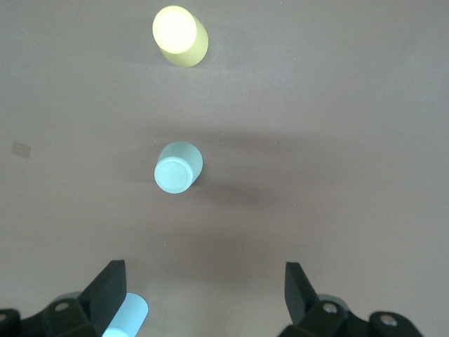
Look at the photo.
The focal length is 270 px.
Looking down the gripper's axis, the fingertips are behind the yellow cup by 20.7 cm.
Per the wrist feed, pointing the jaws at the yellow cup needs a move up.
The yellow cup lies to the gripper's left.
